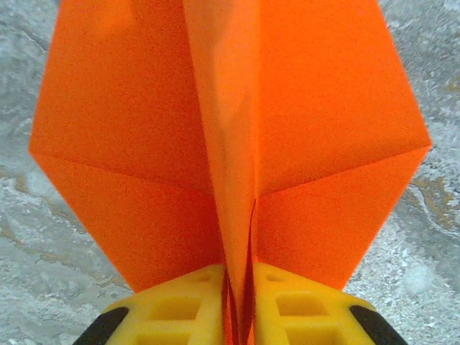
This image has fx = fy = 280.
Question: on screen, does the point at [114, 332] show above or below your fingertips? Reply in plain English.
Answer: In the frame, the point at [114, 332] is below the fingertips.

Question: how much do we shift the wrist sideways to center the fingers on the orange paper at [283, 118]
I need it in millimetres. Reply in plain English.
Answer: Relative to the jaws, the side-to-side position of the orange paper at [283, 118] is 14 millimetres to the right.

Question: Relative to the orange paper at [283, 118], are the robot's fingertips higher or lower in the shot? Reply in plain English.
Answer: The robot's fingertips are lower in the shot.

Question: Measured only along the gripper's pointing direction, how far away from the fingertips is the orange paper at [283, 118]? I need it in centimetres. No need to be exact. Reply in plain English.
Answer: The orange paper at [283, 118] lies ahead of the gripper tips, along the gripper axis, by 2 centimetres.

